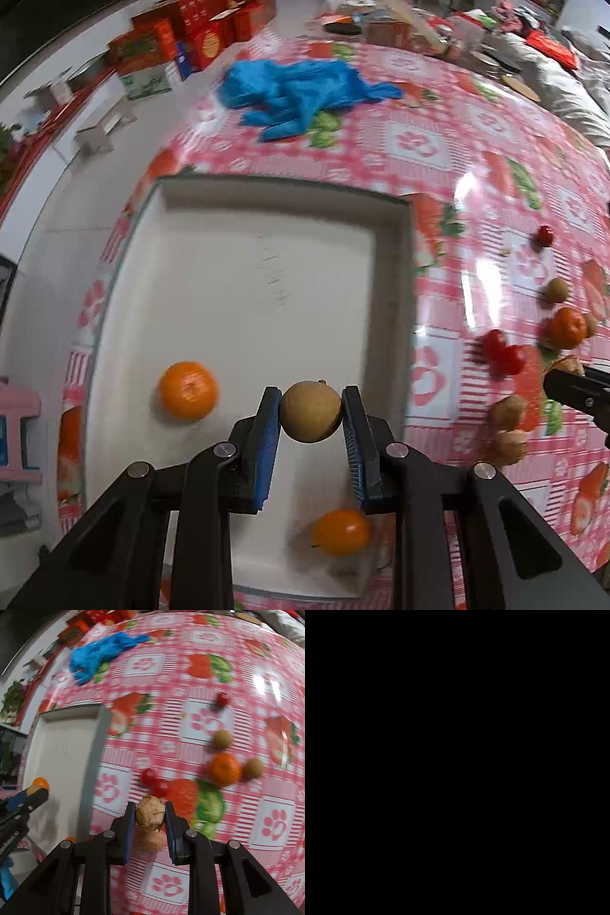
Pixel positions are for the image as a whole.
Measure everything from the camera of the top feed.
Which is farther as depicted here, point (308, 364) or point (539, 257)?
point (539, 257)

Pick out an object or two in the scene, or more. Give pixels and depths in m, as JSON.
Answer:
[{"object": "white tray", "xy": [262, 263], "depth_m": 0.216}, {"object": "small orange tomato", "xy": [341, 532], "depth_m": 0.134}, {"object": "round brown fruit", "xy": [311, 412], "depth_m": 0.103}, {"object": "tangerine", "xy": [188, 391], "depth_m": 0.158}]

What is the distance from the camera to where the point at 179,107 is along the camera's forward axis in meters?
1.157

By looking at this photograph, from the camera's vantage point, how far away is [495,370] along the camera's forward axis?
0.193 m

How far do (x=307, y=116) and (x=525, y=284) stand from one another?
0.904ft

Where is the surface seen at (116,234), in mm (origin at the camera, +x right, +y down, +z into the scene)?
(-153, -59, 196)

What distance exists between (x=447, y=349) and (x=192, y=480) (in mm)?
196

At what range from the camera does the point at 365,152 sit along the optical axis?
262 millimetres

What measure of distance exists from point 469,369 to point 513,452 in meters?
0.077

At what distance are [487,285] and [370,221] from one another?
0.117 m

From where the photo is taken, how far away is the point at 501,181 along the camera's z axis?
0.257 m

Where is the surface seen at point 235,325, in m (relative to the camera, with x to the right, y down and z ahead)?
(-0.049, 0.014, 0.201)

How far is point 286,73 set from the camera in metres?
0.276

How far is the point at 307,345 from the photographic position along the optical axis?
0.198 m

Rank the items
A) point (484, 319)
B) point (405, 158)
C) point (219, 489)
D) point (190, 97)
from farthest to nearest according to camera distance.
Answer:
point (190, 97) → point (405, 158) → point (484, 319) → point (219, 489)

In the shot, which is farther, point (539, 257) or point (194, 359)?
point (539, 257)

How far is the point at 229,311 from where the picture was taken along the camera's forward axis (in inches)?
8.06

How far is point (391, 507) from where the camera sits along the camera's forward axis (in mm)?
63
